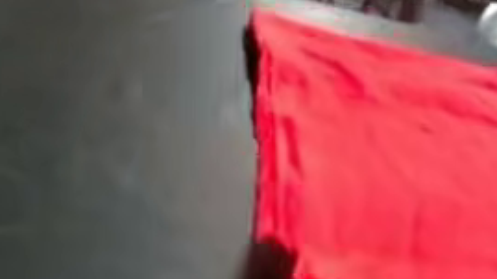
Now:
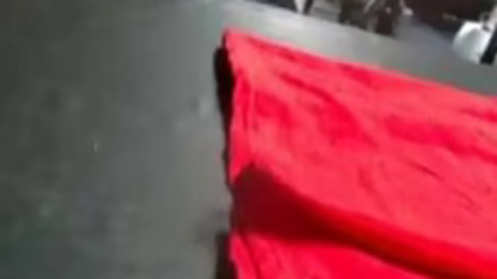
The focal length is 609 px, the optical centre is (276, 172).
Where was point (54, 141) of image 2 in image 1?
[121, 125]
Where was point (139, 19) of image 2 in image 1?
[183, 15]
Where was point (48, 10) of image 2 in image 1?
[104, 9]
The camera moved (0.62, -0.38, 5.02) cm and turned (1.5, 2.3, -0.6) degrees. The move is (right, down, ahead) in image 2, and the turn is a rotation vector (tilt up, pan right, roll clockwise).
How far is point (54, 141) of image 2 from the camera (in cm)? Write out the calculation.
Match in image 1: (121, 125)
Lens distortion: small
With the camera's turn undone = (121, 125) rotated by (-1.5, -2.3, 0.6) degrees = (95, 139)
Shift in x = 95 - 54 = 41 px
Pixels from centre = 95 - 276 = -181 px
Depth = (focal length * move right - pixels from centre * move ahead) / shift = (609 * 0.62 - (-181) * 5.02) / 41 = (377.58 - (-908.62)) / 41 = 1286.2 / 41 = 31.4 cm
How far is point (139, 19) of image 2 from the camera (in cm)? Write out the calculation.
Match in image 1: (183, 15)
Lens distortion: small
With the camera's turn undone = (183, 15) rotated by (-1.5, -2.3, 0.6) degrees = (160, 30)
Shift in x = 160 - 139 = 21 px
Pixels from centre = 160 - 276 = -116 px
Depth = (focal length * move right - pixels from centre * move ahead) / shift = (609 * 0.62 - (-116) * 5.02) / 21 = (377.58 - (-582.32)) / 21 = 959.9 / 21 = 45.7 cm
